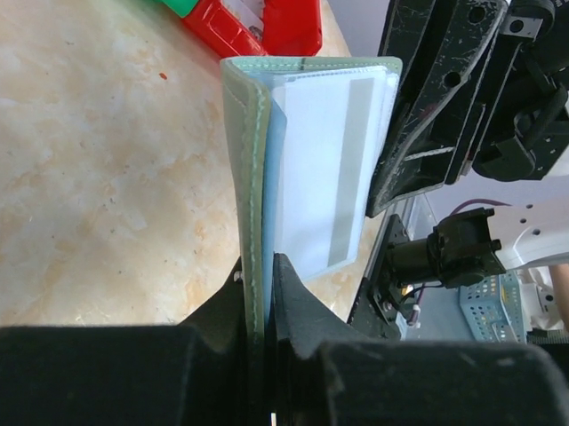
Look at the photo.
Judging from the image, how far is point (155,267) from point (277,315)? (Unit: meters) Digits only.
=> 0.188
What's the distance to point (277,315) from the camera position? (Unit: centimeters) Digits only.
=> 8.7
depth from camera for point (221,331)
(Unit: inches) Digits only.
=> 3.1
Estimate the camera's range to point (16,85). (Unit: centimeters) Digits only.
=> 20.6
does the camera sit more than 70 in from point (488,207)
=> no
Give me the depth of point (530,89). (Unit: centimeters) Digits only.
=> 29.2
